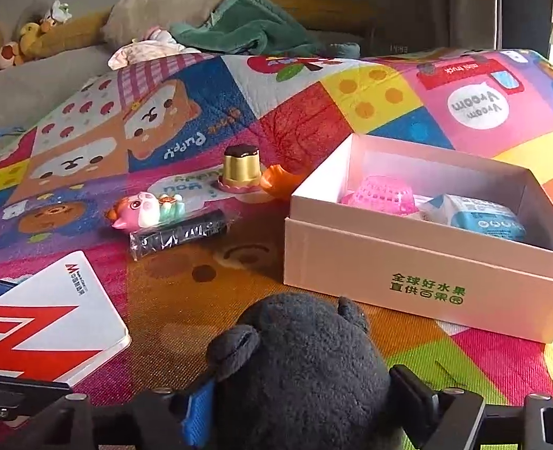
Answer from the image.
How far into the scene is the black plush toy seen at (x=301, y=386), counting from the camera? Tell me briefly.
Roughly 10 centimetres from the viewpoint.

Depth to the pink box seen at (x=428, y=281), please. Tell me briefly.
Close to 24 centimetres.

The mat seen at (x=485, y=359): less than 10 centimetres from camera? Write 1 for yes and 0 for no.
0

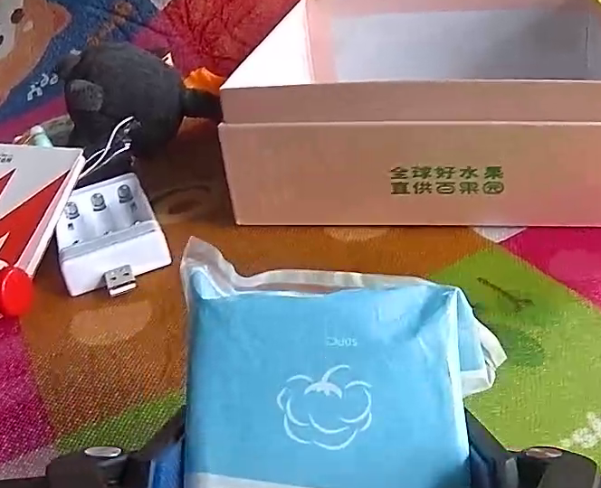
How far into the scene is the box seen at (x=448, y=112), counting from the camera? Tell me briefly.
Roughly 27 centimetres from the viewpoint.

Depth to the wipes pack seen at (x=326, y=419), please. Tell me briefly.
Close to 12 centimetres.

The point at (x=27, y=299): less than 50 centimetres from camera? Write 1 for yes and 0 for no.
1

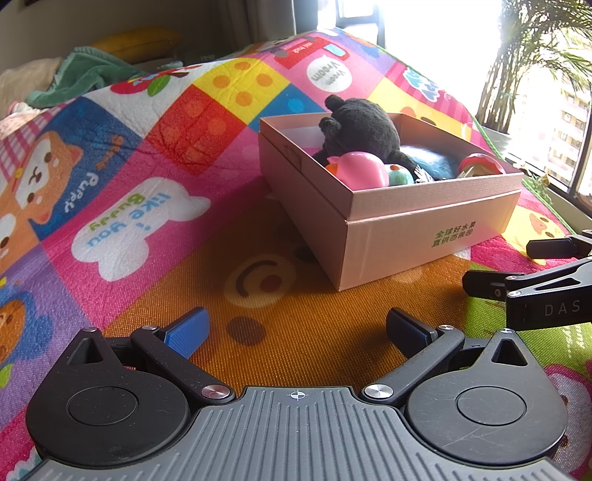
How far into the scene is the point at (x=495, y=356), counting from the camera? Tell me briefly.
Roughly 7 centimetres from the viewpoint.

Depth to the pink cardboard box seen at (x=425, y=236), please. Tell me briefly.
Close to 17 centimetres.

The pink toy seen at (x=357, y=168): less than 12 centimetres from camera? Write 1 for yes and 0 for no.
0

